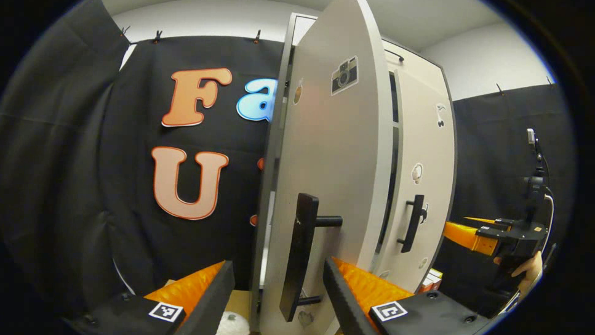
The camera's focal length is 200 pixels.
**Question:** between the spot at (x=170, y=199) and the spot at (x=179, y=301) which is further from camera
Answer in a sentence.
**Answer:** Depth comparison of the spot at (x=170, y=199) and the spot at (x=179, y=301): the farther is the spot at (x=170, y=199).

**Question:** what is distance of the spot at (x=122, y=136) to the camera
Give it in inches. No need to be exact. Answer in a sentence.
**Answer:** The estimated depth of the spot at (x=122, y=136) from the camera is 20 inches.

**Question:** Please tell me the depth of the spot at (x=200, y=173) as seen from the camera. Give it in inches. No need to be exact. Answer in a sentence.
**Answer:** The estimated depth of the spot at (x=200, y=173) from the camera is 26 inches.

